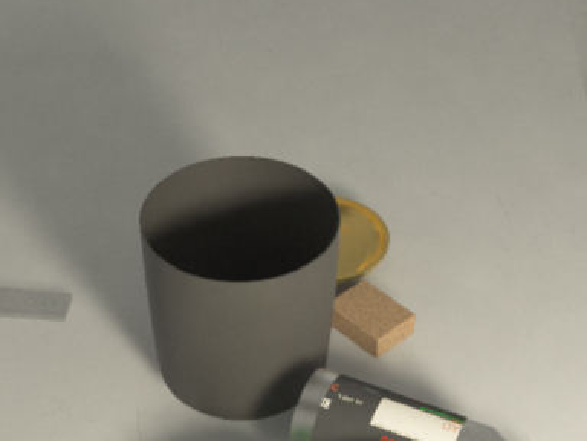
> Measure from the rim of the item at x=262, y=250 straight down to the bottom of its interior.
5.3 inches.
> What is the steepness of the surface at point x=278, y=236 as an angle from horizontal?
88°.
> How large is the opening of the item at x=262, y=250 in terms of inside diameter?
5.3 inches.
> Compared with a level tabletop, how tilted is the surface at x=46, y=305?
0°.
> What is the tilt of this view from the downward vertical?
51°.
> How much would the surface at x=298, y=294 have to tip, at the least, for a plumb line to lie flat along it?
1°.
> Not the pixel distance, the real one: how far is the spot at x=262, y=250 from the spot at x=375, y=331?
4.2 inches.
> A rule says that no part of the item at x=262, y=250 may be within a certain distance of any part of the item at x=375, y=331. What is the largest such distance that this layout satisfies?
0.4 inches.
